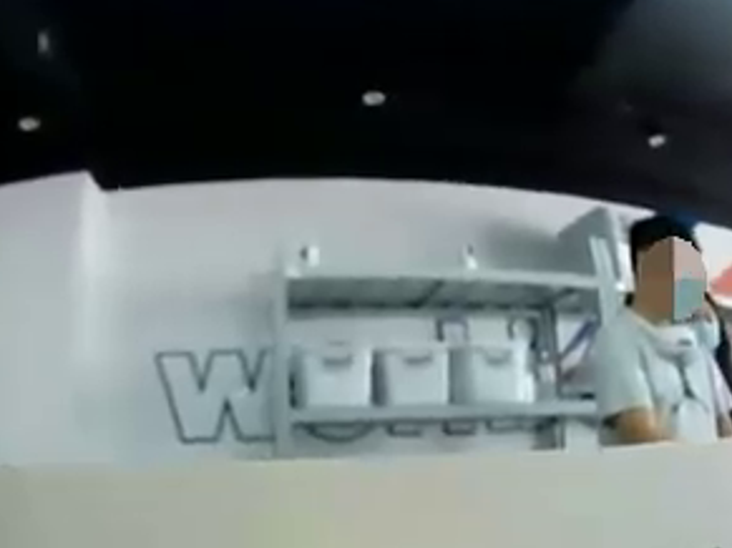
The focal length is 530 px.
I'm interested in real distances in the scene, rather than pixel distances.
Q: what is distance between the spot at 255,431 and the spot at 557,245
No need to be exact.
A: 1.9 m.
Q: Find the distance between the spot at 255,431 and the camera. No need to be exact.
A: 2.5 m.
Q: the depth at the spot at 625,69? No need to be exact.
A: 2.2 m.
